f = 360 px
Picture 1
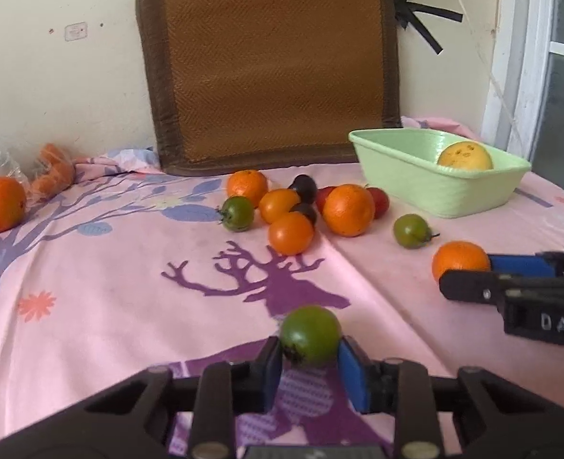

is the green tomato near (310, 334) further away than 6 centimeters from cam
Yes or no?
Yes
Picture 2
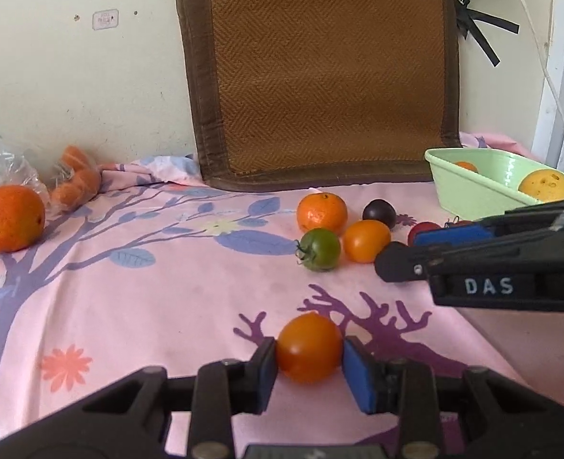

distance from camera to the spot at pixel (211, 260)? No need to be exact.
25 centimeters
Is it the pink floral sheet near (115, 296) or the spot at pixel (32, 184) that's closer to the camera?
The pink floral sheet near (115, 296)
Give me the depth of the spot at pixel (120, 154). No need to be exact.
43 centimeters
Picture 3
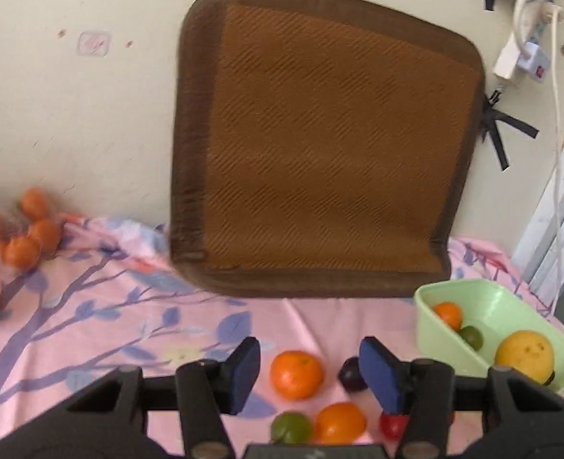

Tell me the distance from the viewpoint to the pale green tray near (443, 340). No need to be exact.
28 centimeters
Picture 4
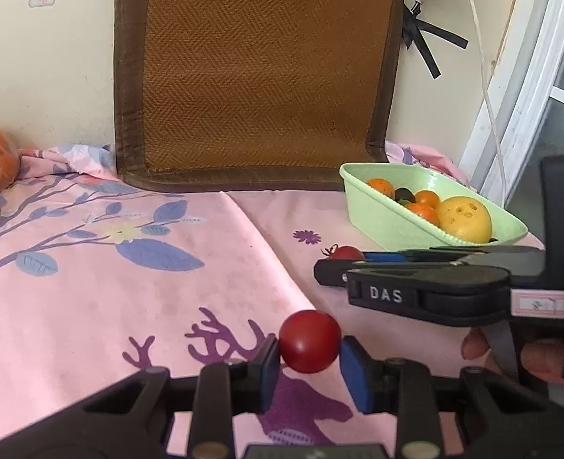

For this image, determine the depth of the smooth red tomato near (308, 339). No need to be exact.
14 centimeters
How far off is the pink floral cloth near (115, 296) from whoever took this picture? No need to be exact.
21 centimeters
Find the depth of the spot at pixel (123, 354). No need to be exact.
18 centimeters
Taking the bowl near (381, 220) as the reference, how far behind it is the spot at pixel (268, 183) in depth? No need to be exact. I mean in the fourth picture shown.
10 centimeters
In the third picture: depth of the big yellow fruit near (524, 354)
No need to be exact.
26 centimeters
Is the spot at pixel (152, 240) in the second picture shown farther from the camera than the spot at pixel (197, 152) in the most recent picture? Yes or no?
No
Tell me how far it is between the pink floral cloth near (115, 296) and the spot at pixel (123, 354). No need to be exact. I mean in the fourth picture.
5 centimeters
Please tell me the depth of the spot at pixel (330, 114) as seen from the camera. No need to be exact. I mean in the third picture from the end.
46 centimeters
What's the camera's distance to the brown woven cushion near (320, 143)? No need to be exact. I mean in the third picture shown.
40 centimeters
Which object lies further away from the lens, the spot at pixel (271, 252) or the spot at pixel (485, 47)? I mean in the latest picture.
The spot at pixel (485, 47)
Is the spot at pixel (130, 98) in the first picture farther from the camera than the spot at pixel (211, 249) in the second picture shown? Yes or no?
Yes
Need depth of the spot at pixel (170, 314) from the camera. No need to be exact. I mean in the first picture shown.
20 centimeters
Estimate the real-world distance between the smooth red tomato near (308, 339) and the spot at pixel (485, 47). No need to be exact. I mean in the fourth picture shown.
69 centimeters
